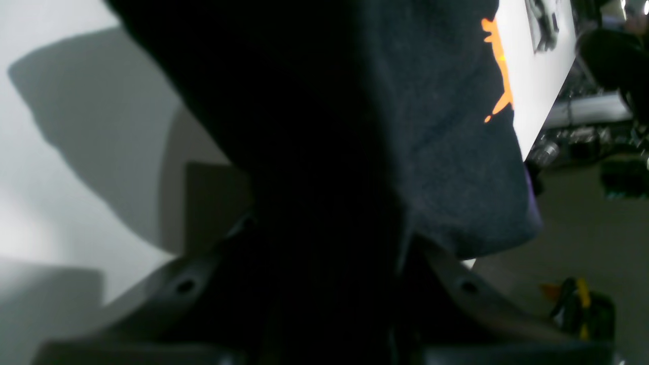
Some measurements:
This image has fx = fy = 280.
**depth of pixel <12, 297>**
7.8 centimetres

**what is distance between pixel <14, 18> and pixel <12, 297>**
8.1 centimetres

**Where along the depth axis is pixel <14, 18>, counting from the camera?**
7.6 centimetres

